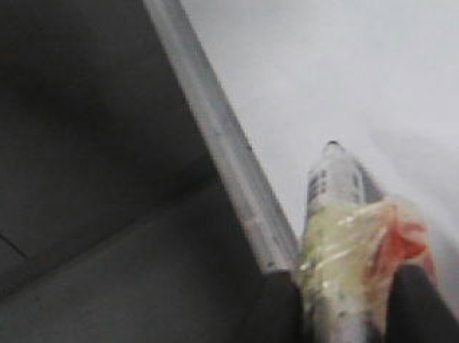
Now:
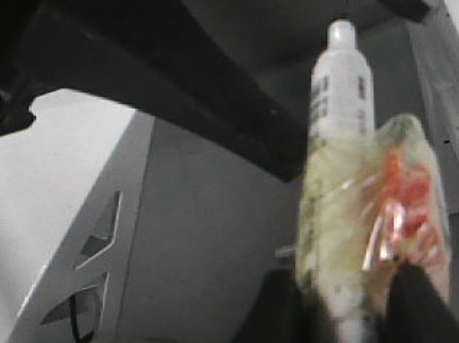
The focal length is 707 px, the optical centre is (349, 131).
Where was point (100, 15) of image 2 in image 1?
moved
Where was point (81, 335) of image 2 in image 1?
out of view
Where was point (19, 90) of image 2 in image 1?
moved
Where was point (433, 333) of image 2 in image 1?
on the gripper
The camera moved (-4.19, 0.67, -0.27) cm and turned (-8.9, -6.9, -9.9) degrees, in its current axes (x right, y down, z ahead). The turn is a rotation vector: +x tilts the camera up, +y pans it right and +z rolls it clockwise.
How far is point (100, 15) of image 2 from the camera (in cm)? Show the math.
Match in image 1: it moved, so can't triangulate
Depth by eye ≈ 16.9 cm
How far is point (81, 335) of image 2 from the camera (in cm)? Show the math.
Match in image 1: out of view, so can't triangulate
Depth by eye ≈ 52.8 cm
